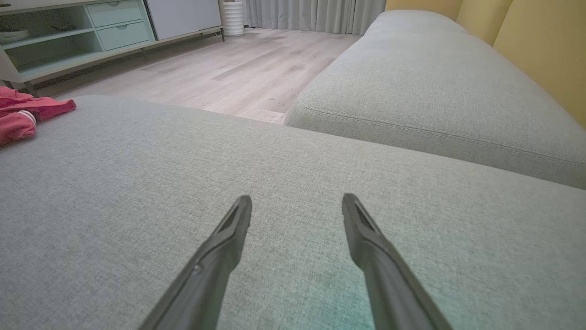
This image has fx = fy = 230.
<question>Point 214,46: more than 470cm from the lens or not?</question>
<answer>no</answer>
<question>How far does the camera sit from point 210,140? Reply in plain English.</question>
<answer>Relative to the camera, point 210,140 sits at a depth of 25.4cm.</answer>
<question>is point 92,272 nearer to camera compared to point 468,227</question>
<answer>yes</answer>
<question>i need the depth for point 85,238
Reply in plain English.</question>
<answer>From the viewpoint of this photo, point 85,238 is 15.0cm away.</answer>
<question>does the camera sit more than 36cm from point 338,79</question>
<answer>yes</answer>
